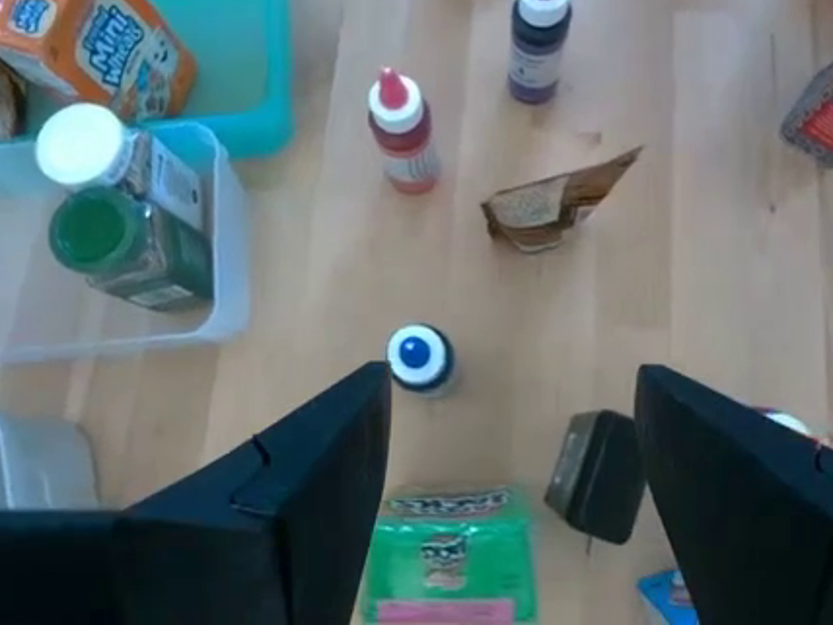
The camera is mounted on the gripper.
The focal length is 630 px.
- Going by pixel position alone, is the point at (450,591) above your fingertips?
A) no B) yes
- A) no
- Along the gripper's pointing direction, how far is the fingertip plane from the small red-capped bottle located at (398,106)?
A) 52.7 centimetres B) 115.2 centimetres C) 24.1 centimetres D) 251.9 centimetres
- C) 24.1 centimetres
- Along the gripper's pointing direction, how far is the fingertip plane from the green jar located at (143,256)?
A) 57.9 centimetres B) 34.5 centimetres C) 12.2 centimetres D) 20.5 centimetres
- D) 20.5 centimetres
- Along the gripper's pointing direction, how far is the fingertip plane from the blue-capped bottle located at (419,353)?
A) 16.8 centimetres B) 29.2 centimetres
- A) 16.8 centimetres
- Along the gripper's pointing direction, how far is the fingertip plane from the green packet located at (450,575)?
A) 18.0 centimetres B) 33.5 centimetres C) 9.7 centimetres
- C) 9.7 centimetres
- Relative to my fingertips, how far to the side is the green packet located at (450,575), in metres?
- 0.012 metres to the left
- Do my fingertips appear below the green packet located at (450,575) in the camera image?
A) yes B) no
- B) no
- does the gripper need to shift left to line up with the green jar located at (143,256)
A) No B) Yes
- B) Yes
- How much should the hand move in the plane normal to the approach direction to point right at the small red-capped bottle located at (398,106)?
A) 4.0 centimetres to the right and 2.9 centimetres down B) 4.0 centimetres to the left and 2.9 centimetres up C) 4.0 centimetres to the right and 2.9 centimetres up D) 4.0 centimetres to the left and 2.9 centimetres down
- B) 4.0 centimetres to the left and 2.9 centimetres up
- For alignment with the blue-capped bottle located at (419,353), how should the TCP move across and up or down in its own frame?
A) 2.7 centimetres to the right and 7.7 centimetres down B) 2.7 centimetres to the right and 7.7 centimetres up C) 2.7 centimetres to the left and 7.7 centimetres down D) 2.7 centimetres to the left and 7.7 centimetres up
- C) 2.7 centimetres to the left and 7.7 centimetres down
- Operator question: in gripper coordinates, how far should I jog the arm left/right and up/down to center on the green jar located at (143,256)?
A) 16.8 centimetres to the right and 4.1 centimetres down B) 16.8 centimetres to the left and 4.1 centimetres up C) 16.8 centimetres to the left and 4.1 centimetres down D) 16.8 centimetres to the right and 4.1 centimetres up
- C) 16.8 centimetres to the left and 4.1 centimetres down
